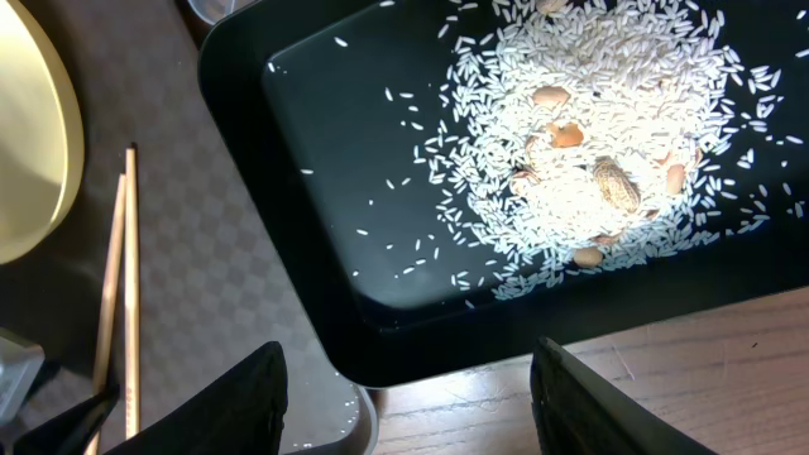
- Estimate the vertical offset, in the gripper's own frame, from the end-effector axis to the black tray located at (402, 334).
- Down: 86 millimeters
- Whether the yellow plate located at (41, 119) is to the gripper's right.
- No
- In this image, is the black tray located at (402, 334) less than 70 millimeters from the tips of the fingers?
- No
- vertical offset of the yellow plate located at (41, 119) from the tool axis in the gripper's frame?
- Up: 28 millimeters
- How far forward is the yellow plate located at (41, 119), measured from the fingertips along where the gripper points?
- ~175 millimeters
